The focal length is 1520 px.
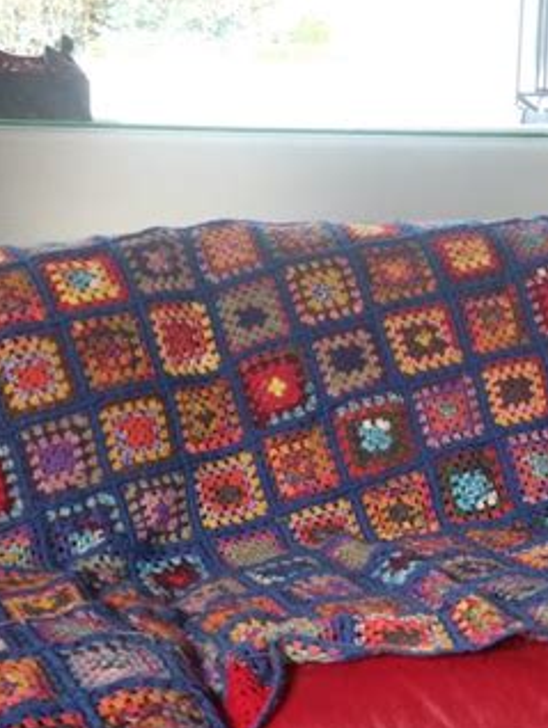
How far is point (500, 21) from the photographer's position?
3.01m

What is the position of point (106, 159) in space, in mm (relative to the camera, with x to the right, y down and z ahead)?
(-275, -336, 2562)

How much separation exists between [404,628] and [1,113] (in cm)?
121

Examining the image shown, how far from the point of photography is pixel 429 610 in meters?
1.87

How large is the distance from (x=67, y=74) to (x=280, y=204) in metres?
0.41

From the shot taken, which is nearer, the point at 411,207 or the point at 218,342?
the point at 218,342

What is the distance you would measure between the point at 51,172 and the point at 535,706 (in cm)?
128

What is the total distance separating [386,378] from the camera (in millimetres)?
2269

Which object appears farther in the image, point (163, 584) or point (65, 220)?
point (65, 220)

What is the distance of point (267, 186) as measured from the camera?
2.64 meters

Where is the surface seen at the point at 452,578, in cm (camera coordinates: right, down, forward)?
(24, 28, 199)

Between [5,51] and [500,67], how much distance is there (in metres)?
0.97

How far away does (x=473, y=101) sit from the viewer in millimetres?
3018

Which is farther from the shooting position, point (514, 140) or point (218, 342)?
point (514, 140)

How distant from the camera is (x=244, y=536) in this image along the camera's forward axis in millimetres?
2165

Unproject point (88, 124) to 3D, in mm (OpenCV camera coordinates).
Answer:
(-304, -392, 2564)

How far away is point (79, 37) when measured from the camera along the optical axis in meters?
2.86

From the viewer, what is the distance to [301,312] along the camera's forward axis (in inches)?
88.9

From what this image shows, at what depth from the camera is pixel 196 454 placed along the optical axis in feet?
7.12

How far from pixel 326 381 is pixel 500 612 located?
1.72 feet

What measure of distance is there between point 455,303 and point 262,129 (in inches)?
20.8
